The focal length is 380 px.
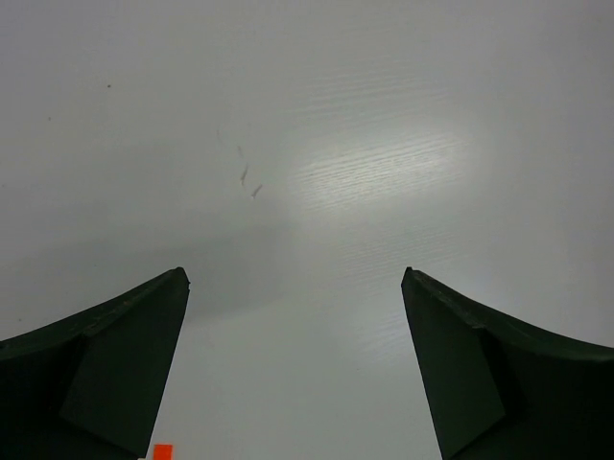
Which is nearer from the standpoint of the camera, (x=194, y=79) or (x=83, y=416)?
(x=83, y=416)

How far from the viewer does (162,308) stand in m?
0.126

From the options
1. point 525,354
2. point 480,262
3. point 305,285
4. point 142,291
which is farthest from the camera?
point 480,262

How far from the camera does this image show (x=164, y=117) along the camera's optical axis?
308mm

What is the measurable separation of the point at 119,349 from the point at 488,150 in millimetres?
353

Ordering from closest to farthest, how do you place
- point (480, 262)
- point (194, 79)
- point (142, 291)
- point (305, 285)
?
point (142, 291)
point (194, 79)
point (305, 285)
point (480, 262)

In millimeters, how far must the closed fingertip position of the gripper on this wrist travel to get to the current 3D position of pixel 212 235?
193

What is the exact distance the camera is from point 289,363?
34.9 cm

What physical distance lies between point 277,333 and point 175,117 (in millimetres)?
208

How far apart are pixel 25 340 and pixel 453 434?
10.7cm

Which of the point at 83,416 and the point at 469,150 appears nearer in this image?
the point at 83,416

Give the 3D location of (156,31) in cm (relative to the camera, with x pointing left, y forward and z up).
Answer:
(12.4, 30.0, 16.1)

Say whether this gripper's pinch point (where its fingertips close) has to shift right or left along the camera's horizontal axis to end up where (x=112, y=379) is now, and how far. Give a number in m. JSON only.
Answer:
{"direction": "left", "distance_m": 0.043}

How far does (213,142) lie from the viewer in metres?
0.316

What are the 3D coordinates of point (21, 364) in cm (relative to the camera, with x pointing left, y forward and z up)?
(5.0, 6.4, -2.3)

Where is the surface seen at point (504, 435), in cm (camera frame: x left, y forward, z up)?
(-3.9, 7.5, -4.1)

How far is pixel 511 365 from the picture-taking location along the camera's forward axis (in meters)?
0.071

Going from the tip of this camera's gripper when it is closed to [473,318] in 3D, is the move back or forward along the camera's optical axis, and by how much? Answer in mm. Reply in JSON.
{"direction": "back", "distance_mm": 57}

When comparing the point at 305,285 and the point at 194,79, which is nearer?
the point at 194,79

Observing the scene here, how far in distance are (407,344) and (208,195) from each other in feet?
0.767

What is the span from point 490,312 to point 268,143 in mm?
260

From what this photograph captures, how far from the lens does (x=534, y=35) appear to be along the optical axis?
13.62 inches

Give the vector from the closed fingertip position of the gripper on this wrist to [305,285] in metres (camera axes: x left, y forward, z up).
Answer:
(-0.002, 0.193, -0.031)

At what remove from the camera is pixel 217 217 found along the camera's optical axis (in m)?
0.324

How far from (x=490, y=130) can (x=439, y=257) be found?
128 mm

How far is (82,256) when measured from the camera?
312mm

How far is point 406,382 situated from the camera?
369 millimetres
